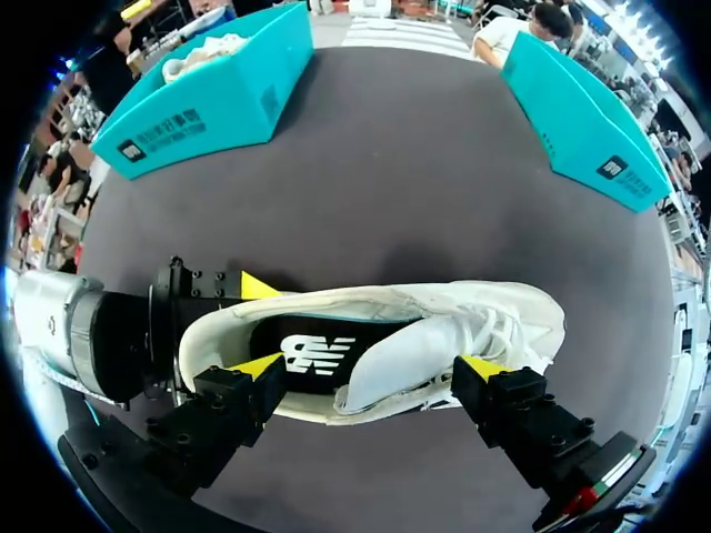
Going straight from the black insole at (313,353) to the spot at pixel (372,139) covers 0.24 metres.
Checking the spot at pixel (372,139) against the black insole at (313,353), the farther from the camera turns out to be the spot at pixel (372,139).
The estimated distance from the spot at pixel (254,389) to the spot at pixel (563,239) is 0.35 metres.
The distance of the spot at pixel (570,240) from the spot at pixel (441,439) is about 0.29 metres.
